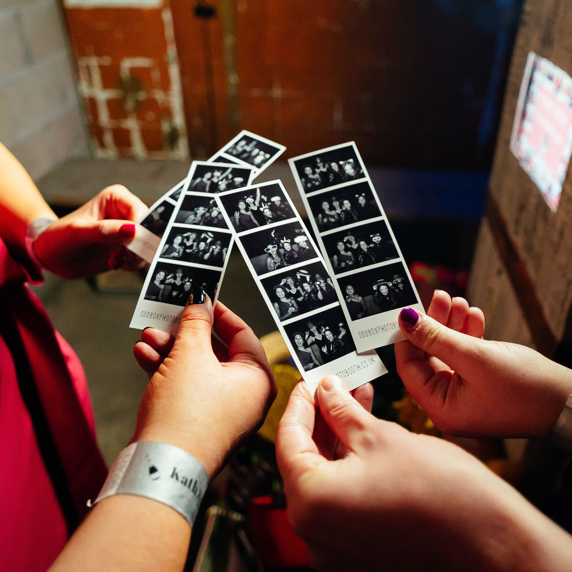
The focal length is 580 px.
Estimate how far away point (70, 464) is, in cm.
48.2
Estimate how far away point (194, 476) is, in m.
0.336
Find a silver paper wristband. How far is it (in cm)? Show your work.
Location: (158, 476)
Edges: (111, 467), (206, 487)
Apparent size = sqrt((206 - 111)**2 + (487 - 467)**2) = 97 px
True size ~ 5.5 cm
Distance = focal length * true size / apparent size = 580 * 5.5 / 97 = 32.9 cm
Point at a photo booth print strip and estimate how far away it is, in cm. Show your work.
Location: (321, 316)
Edges: (235, 191), (353, 388)
Apparent size = sqrt((353 - 235)**2 + (388 - 191)**2) = 230 px
True size ~ 15.8 cm
Distance = focal length * true size / apparent size = 580 * 15.8 / 230 = 39.8 cm
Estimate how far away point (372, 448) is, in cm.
33.3
